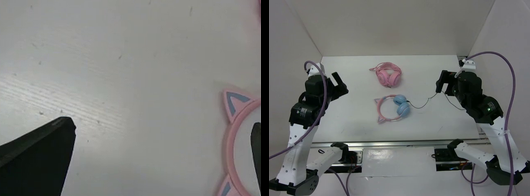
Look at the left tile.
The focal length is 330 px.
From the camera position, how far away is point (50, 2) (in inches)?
18.88

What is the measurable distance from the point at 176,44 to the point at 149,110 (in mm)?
109

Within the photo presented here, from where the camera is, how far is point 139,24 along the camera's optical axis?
19.32 inches

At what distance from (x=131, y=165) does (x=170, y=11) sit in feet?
0.78

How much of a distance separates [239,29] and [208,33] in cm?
5.4

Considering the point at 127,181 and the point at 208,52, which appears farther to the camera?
the point at 208,52

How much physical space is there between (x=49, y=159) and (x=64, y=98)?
0.34 m

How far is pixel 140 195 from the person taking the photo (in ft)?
1.50

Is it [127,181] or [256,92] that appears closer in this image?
[127,181]

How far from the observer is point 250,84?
19.61 inches

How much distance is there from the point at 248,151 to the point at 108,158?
8.28 inches

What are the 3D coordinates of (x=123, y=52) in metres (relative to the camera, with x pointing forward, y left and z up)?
(0.482, 0.009, 0.067)

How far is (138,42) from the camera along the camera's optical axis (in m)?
0.49

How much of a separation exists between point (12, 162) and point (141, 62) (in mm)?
391

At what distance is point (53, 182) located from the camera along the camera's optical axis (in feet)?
0.44

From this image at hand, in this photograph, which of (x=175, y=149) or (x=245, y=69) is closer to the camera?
(x=175, y=149)

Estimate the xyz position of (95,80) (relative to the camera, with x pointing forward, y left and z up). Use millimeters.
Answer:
(472, 48, 25)

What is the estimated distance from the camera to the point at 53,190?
0.13m

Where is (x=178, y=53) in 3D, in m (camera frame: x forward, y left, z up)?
(0.491, -0.073, 0.068)

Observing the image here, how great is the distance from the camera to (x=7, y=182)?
9.9 centimetres

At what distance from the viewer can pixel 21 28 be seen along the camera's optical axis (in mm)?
470
